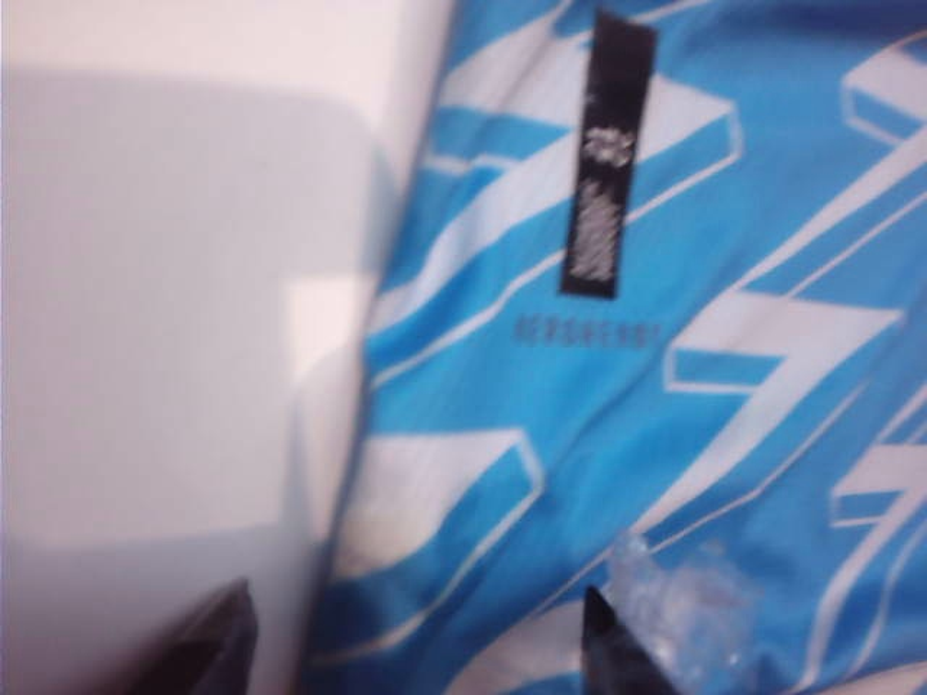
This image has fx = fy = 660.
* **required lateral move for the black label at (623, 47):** Right.
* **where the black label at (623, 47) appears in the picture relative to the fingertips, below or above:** Above.
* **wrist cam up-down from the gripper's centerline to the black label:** Up: 0.068 m.
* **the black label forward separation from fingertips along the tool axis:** 0.076 m.
